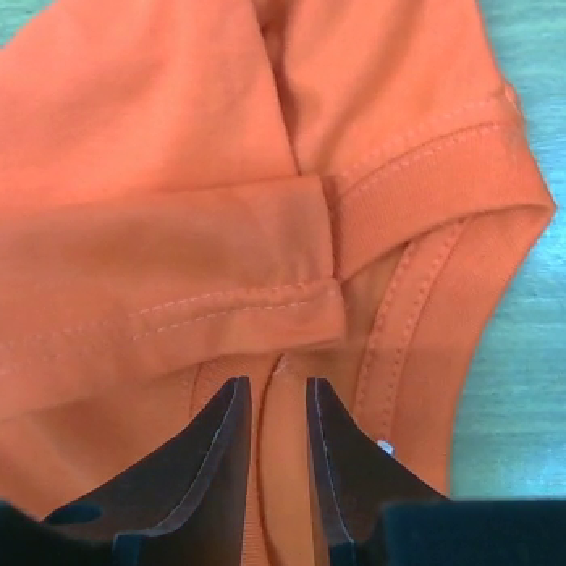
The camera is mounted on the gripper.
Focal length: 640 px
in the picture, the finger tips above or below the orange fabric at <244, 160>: Below.
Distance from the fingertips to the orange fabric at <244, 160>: 62 mm.
